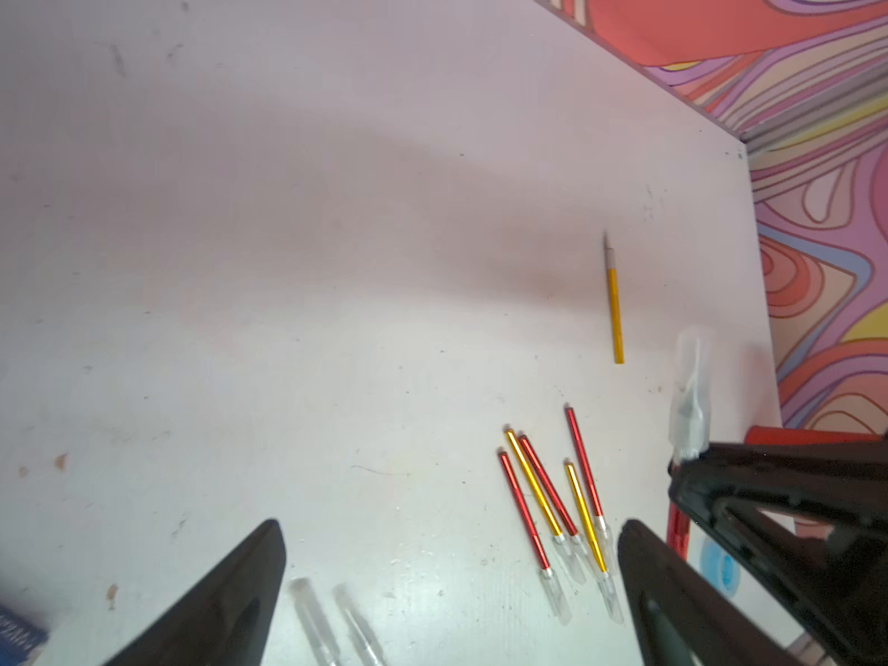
- How far up or down in the gripper frame must the TCP shift to be aligned with the translucent whitish protective cap at <550, 582>, in centimeters?
= down by 21.9
- Is the translucent whitish protective cap at <550, 582> still farther away than 20 centimeters along the line the tool tip is pointing? Return a boolean.
= false
- If you want to line up with the translucent whitish protective cap at <550, 582>, is it a left or a right move?
= right
